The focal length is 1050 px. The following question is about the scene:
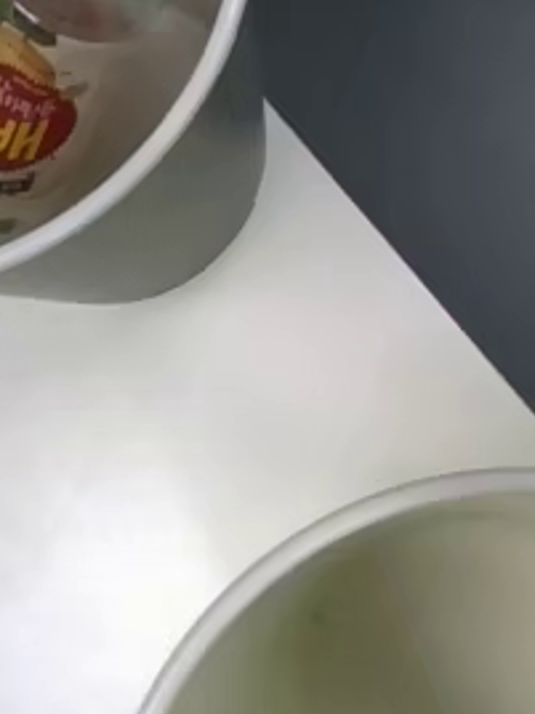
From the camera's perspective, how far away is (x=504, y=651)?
1.563 ft

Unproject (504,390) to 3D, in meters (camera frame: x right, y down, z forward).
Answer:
(0.110, 0.015, 0.489)

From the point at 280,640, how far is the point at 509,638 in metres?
0.12

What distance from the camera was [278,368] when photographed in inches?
19.84

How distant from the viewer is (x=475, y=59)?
125.1 centimetres

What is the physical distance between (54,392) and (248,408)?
0.10m

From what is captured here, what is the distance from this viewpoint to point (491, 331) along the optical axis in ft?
4.01

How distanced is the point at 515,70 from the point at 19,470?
36.64 inches

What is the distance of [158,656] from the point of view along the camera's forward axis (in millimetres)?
501

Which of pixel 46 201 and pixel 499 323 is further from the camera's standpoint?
pixel 499 323

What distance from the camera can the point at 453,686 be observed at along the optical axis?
478mm

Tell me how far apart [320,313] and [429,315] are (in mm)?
52

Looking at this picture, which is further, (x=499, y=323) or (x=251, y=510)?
(x=499, y=323)

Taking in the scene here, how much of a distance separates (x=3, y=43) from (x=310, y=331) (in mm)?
194

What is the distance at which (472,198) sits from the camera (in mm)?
1237

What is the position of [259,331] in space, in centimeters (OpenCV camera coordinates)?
(-0.3, -1.3, 50.7)

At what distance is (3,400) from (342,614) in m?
0.19

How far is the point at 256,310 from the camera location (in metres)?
0.51

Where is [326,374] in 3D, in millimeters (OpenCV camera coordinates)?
(28, 7, 500)

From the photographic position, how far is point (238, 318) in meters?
0.51
